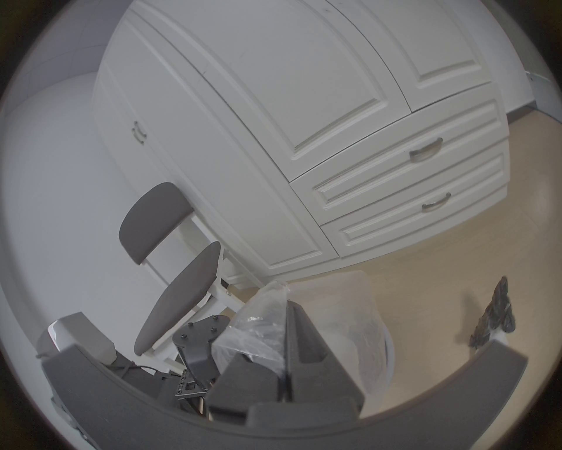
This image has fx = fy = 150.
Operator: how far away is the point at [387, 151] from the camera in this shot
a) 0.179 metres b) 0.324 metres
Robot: b
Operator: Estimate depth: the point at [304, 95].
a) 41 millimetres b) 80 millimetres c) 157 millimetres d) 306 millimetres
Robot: d
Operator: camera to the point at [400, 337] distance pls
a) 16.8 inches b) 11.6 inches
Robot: b
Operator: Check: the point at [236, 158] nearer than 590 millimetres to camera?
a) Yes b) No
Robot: a
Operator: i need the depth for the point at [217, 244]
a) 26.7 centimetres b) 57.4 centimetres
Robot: b
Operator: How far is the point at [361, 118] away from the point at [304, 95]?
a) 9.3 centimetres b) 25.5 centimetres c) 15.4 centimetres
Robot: c
